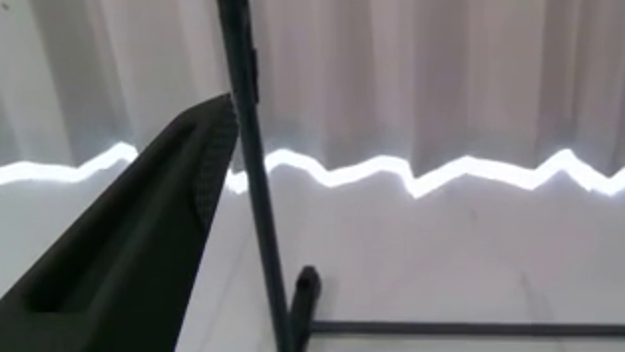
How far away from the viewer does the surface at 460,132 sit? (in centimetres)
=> 139
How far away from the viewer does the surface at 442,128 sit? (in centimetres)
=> 137
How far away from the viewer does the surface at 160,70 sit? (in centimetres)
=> 145
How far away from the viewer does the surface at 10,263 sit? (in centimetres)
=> 127
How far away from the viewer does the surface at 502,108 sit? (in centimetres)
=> 132
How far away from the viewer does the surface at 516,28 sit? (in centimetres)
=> 122
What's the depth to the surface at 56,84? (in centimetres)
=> 145
